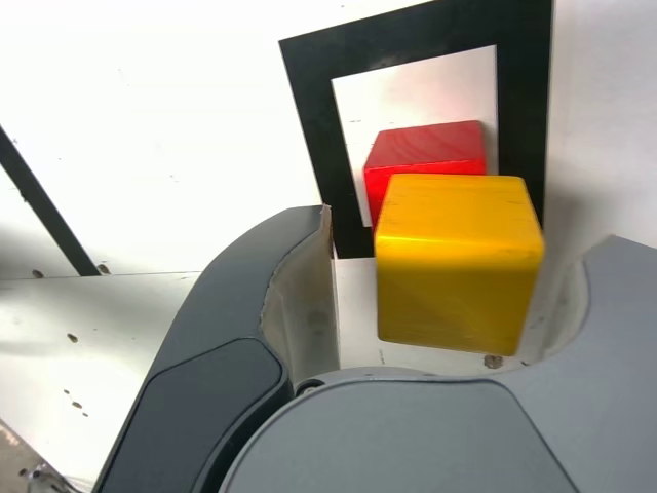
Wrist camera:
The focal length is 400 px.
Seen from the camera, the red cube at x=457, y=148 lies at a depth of 137mm.
